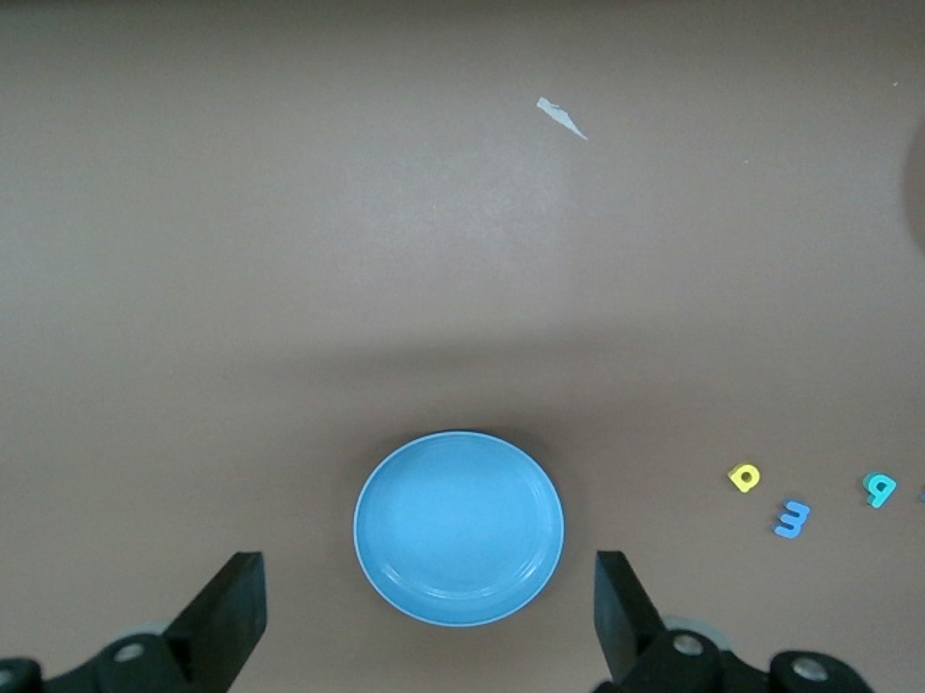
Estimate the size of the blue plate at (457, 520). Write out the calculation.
Actual span ~ 19.7 cm
Opposite edges: (354, 529), (562, 529)
Span in the image = 562 - 354 = 208 px
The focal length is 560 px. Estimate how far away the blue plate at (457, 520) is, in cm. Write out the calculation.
Distance = focal length * actual span / span in the image = 560 * 19.7 / 208 = 53.0 cm
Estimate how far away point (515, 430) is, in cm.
53.7
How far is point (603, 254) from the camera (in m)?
0.513
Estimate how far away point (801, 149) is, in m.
0.499
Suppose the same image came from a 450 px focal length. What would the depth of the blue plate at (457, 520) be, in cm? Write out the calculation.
Distance = focal length * actual span / span in the image = 450 * 19.7 / 208 = 42.6 cm
